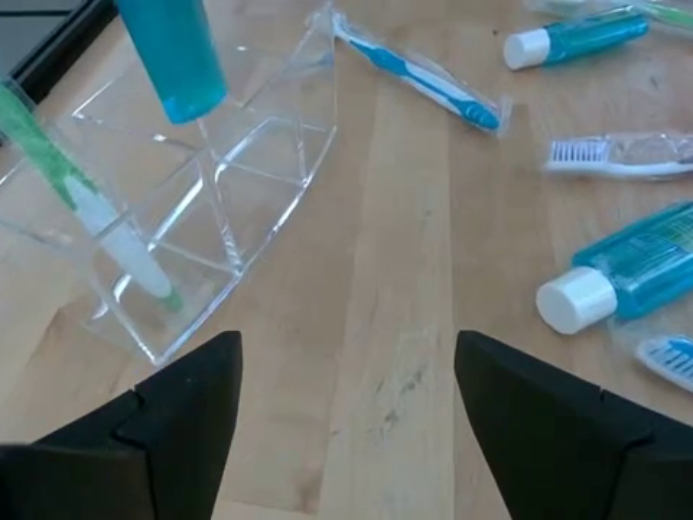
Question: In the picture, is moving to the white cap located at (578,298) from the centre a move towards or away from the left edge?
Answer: away from

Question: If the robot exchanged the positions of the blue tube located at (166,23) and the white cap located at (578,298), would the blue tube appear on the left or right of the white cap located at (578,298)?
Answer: right

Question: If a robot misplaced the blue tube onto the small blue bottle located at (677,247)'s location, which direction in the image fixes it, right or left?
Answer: left

